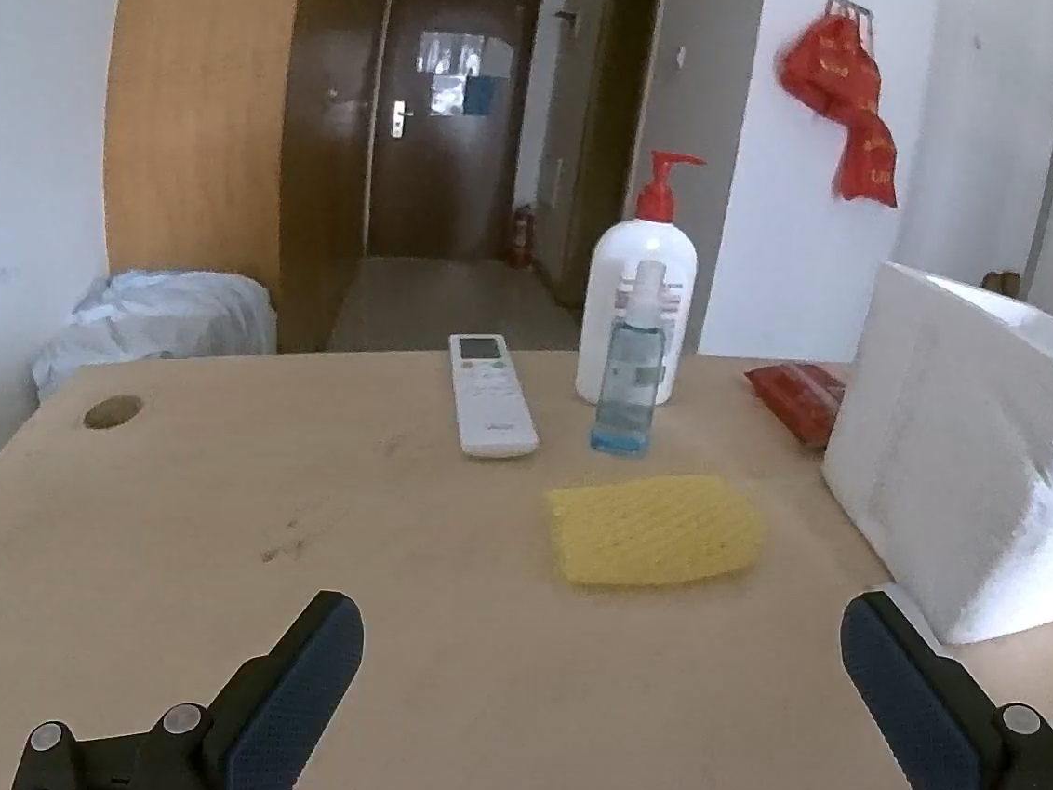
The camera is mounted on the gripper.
### Estimate the width of the small blue spray bottle: is it below 0.6 in? Reply YES or NO.
NO

### Which way across the photo must the white remote be dragged so that it reaches the red packet? Answer right or left.
right

### Toward which side of the frame must the white foam box seen at column 1001, row 456 be moved to get to the white remote? Say left or right.
left

### Imagine someone sliding the white foam box seen at column 1001, row 456 over to the small blue spray bottle. Right or left, in the image?
left

### To reach where the white remote sits, must the white foam box seen at column 1001, row 456 move closer to the camera or farther from the camera?
farther

### Along the camera's depth axis, is the small blue spray bottle farther or closer than the white foam box seen at column 1001, row 456?
farther

### Measured from the camera, is the white foam box seen at column 1001, row 456 closer or farther than the red packet?
closer

